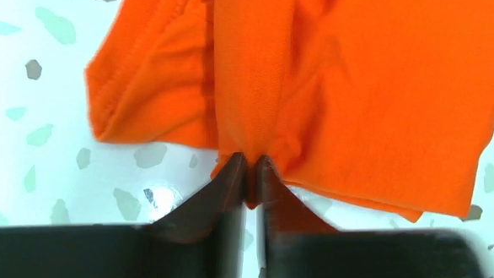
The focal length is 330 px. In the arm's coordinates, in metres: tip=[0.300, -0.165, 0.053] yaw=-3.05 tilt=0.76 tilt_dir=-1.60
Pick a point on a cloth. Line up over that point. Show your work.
Cloth: at (357, 45)
Where the gripper would land: (247, 145)
Gap right in the picture: about 0.059 m
Gap up in the picture: about 0.055 m
Picture right, in the arm's axes = (cos(yaw), sin(yaw)) = (cos(-3.05), sin(-3.05)) = (-0.996, -0.091)
Picture up, in the arm's axes = (-sin(yaw), cos(yaw)) = (0.091, -0.996)
Move = gap right * picture right + gap up * picture up = 0.059 * (-0.996, -0.091) + 0.055 * (0.091, -0.996) = (-0.054, -0.060) m
Goal = tip + move = (0.300, -0.165) + (-0.054, -0.060) = (0.246, -0.225) m
Length of the move = sqrt((-0.054)^2 + (-0.060)^2) = 0.081 m
Lined up already (within 0.02 m)? 0.081 >= 0.02, so no
